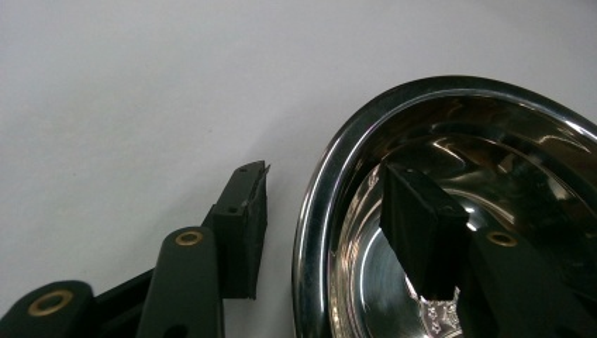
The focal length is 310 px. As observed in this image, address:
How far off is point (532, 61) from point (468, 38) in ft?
0.155

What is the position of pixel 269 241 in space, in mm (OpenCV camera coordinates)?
(-11, 28, 117)

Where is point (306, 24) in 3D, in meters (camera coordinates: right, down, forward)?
(0.004, -0.079, 0.167)

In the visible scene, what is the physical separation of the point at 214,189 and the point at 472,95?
0.318 ft

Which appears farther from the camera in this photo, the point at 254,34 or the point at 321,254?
the point at 254,34

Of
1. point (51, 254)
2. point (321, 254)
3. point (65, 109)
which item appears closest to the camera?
point (321, 254)

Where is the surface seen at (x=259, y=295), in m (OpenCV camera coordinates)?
(-0.014, 0.045, 0.108)

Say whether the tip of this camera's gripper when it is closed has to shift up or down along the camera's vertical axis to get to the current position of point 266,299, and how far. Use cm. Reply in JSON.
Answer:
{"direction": "down", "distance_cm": 3.9}

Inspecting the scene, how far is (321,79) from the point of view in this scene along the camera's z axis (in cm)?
15.4

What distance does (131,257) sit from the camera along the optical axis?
0.105 m

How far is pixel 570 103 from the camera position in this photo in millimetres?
189

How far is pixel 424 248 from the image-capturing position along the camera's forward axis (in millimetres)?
73

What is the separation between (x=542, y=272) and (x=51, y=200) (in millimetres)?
142

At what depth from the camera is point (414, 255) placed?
7.7cm

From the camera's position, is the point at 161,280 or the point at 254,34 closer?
the point at 161,280

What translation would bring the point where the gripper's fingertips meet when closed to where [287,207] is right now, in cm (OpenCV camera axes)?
(-1.4, 0.8, 1.0)

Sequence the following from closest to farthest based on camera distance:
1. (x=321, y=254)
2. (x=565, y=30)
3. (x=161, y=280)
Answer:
(x=161, y=280) < (x=321, y=254) < (x=565, y=30)

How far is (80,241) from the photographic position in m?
0.103

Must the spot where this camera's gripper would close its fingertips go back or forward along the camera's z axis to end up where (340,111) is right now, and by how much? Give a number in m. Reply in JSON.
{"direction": "forward", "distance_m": 0.034}

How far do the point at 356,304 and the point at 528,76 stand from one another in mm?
186

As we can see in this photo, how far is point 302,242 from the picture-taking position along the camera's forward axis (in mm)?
81

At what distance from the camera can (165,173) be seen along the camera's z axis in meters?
0.118

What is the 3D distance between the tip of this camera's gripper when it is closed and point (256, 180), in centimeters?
3.4

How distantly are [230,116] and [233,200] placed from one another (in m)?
0.068

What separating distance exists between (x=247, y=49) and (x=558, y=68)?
0.669 feet

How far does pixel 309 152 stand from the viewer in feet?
0.444

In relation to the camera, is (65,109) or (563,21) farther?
(563,21)
